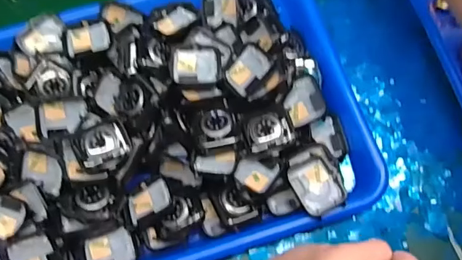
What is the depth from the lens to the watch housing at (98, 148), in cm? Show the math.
Edge pixels: (72, 146), (131, 145)
Real span parallel to the image plane ≈ 4.6 cm
Span in pixels = √((131 - 72)² + (146 - 145)²) = 59 px
Focal length ≈ 440 px
Distance from the camera = focal length · real span / span in pixels = 440 · 4.6 / 59 = 34.3 cm
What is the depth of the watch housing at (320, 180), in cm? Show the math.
Edge pixels: (300, 149), (334, 208)
Real span parallel to the image plane ≈ 5.5 cm
Span in pixels = √((334 - 300)² + (208 - 149)²) = 68 px
Distance from the camera = focal length · real span / span in pixels = 440 · 5.5 / 68 = 35.6 cm
